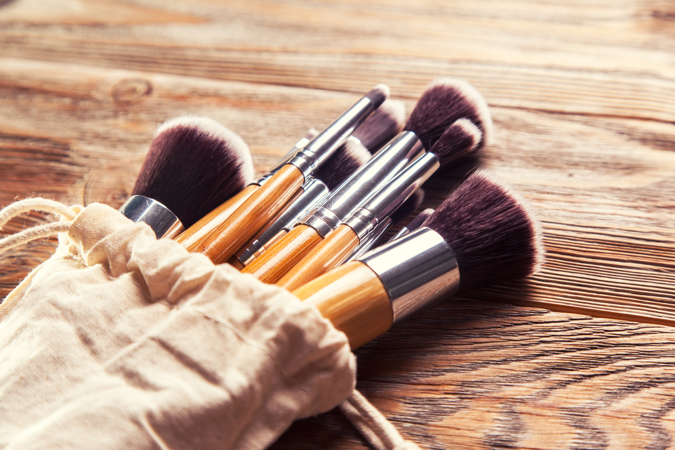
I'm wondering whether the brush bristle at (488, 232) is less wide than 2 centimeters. no
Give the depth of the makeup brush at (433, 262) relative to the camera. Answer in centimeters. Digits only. 19.7
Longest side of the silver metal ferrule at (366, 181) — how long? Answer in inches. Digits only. 1.8
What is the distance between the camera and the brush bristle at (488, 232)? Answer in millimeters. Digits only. 205
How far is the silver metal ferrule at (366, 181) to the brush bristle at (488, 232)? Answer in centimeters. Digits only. 4.3
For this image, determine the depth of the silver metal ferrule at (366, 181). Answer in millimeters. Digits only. 220
